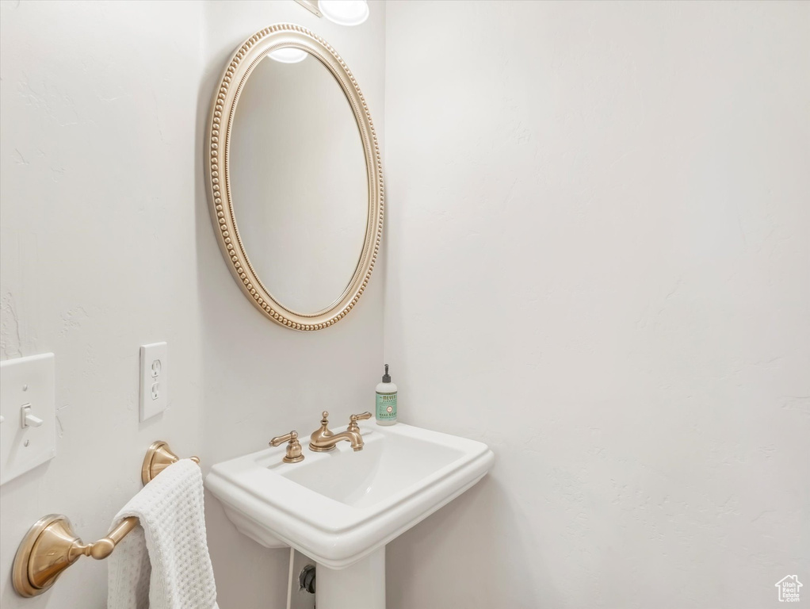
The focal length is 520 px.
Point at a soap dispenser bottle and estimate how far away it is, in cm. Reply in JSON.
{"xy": [387, 400], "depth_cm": 152.8}
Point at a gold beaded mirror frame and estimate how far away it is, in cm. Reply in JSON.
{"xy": [222, 179], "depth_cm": 115.0}
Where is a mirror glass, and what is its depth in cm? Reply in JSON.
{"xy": [299, 181], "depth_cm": 135.4}
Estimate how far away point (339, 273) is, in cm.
147.6
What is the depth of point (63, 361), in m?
0.83
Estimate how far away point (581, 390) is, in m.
1.26
